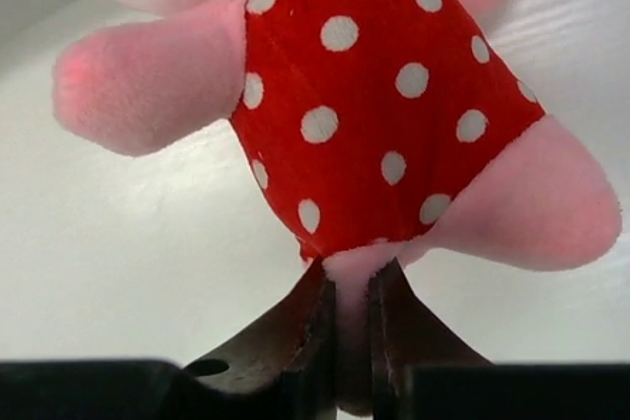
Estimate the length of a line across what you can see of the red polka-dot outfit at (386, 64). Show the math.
Actual size ~ 6.1 cm
Opposite edges: (254, 170), (461, 5)
Size in pixels = sqrt((461 - 254)**2 + (170 - 5)**2) = 265 px
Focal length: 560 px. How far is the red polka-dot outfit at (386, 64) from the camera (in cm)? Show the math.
Depth = focal length * actual size / size in pixels = 560 * 6.1 / 265 = 12.9 cm
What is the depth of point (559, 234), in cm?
13.1
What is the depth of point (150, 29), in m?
0.12
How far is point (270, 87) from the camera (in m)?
0.12
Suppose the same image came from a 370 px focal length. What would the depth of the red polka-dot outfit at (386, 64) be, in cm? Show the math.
Depth = focal length * actual size / size in pixels = 370 * 6.1 / 265 = 8.5 cm
